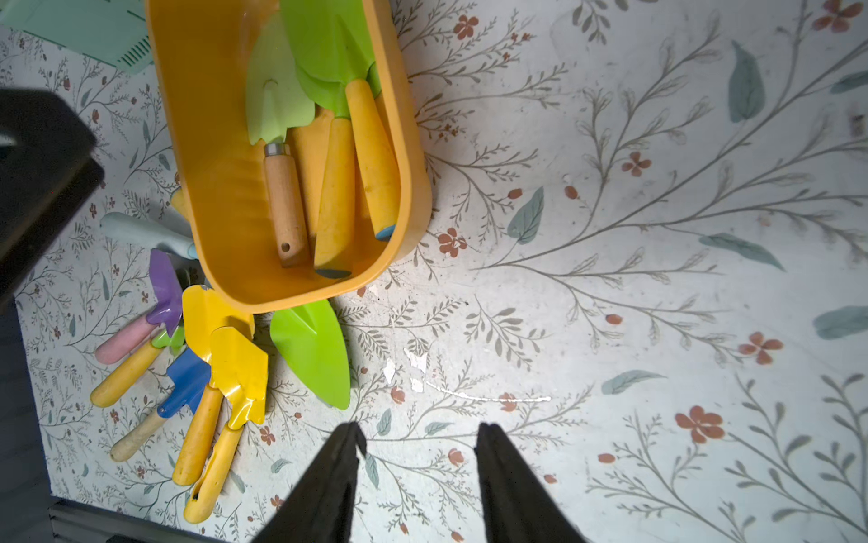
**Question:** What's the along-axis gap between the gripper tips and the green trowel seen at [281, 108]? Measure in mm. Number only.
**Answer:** 195

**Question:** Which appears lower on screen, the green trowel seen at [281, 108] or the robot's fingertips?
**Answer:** the robot's fingertips

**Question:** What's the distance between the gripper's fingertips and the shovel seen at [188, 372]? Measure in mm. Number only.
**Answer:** 343

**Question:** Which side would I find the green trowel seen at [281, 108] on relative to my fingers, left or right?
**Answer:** left

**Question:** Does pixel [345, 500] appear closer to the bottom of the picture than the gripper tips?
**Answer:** yes

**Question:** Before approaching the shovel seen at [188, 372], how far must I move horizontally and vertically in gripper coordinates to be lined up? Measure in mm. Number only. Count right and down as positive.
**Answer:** [-250, 152]

